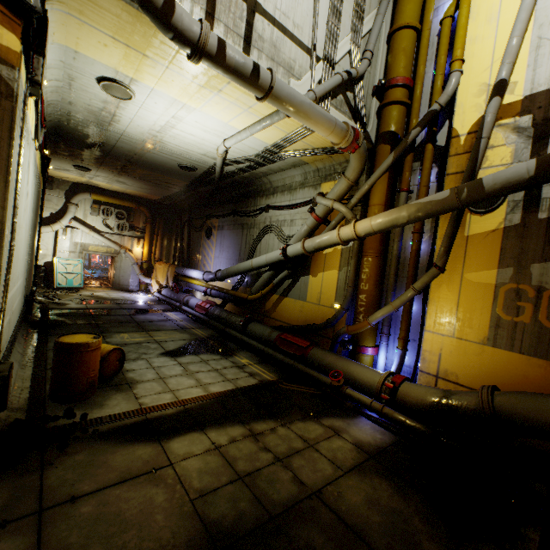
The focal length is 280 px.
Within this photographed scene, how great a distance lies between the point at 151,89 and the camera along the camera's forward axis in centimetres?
691

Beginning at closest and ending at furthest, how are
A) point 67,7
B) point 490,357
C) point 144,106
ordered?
1. point 67,7
2. point 490,357
3. point 144,106

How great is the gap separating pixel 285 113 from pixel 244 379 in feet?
22.0

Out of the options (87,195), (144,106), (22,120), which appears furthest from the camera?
(87,195)

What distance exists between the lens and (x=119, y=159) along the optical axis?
12.6 meters

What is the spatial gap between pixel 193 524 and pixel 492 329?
6.65 metres

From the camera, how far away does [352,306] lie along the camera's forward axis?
9195 mm

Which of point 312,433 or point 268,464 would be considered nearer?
point 268,464

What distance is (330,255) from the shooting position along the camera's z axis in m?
9.74

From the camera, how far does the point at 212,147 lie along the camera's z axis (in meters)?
9.98

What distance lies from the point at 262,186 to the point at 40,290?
47.4 ft

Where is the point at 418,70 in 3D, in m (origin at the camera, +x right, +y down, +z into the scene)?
(4.09, -5.86, 7.86)

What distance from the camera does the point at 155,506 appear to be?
340 centimetres

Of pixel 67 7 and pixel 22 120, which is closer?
pixel 22 120

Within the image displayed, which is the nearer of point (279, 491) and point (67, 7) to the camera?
point (279, 491)

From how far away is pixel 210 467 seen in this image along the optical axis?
13.6 feet

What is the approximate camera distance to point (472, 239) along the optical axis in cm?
650

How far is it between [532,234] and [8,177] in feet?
30.3

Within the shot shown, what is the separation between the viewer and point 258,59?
5.94 meters

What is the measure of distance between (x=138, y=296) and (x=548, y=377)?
66.0 ft

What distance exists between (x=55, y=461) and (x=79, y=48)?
768 centimetres

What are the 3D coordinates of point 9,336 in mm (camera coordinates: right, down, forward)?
(-5476, 1269, 5680)

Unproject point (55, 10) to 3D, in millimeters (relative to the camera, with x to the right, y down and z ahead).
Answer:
(-3855, -4640, 4828)
